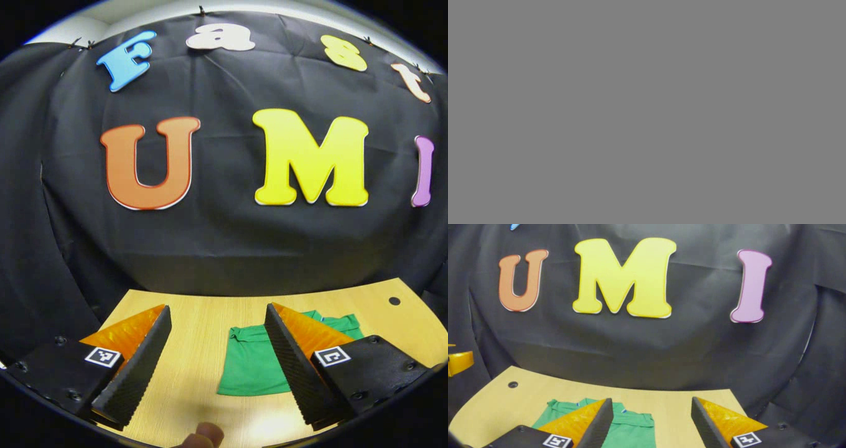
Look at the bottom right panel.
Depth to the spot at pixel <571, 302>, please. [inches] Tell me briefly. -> 22.5in from the camera.
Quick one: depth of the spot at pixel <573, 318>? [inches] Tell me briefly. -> It's 23.1in away.
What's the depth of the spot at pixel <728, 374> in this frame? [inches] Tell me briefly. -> It's roughly 25.3in from the lens.
